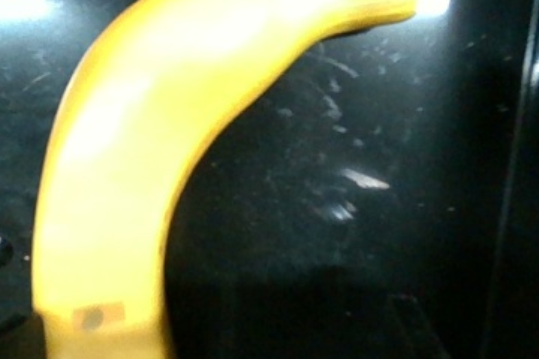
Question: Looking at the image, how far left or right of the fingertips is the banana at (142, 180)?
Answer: Left by 15 mm.

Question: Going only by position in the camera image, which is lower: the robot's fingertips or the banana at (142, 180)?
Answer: The robot's fingertips.

